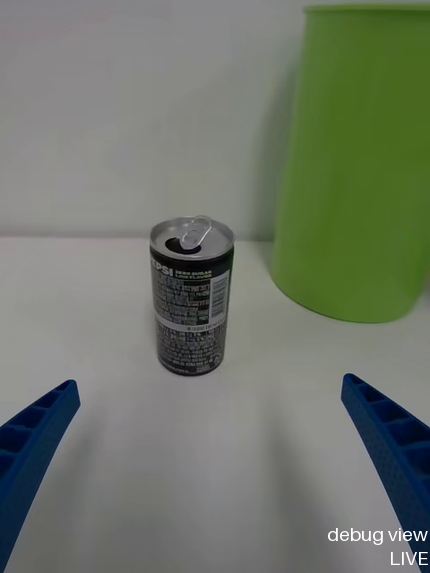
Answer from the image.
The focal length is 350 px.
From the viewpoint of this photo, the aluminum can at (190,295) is 211 mm away.
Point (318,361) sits 277 mm from the camera.
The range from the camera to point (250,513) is 181 mm.
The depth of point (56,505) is 179 mm.
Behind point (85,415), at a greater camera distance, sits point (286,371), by 42 mm.
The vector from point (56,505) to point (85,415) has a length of 54 mm.
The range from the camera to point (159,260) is 205 mm.
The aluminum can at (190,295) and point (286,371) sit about 106 mm from each other.
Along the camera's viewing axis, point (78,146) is 371 mm out.
